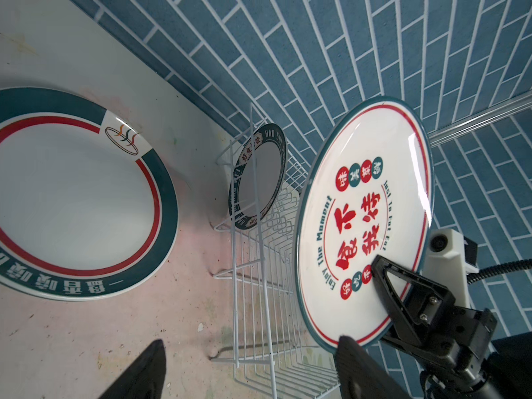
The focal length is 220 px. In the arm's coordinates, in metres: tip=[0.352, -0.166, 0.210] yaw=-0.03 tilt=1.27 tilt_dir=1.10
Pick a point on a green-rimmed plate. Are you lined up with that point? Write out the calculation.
Green-rimmed plate: at (57, 193)
Where the gripper would land if it went straight down: (56, 364)
Gap right in the picture ≈ -0.055 m
Gap up in the picture ≈ 0.135 m
Picture right, in the arm's axes = (cos(yaw), sin(yaw)) = (cos(-0.03), sin(-0.03)) = (1.000, -0.030)
Picture up, in the arm's axes = (-sin(yaw), cos(yaw)) = (0.030, 1.000)
Move = gap right * picture right + gap up * picture up = -0.055 * (1.000, -0.030) + 0.135 * (0.030, 1.000) = (-0.051, 0.137) m
New position = tip + move = (0.352, -0.166) + (-0.051, 0.137) = (0.301, -0.029) m
Distance to move = sqrt((-0.051)^2 + 0.137^2) = 0.146 m
Lined up (within 0.02 m)? 0.146 >= 0.02, so no
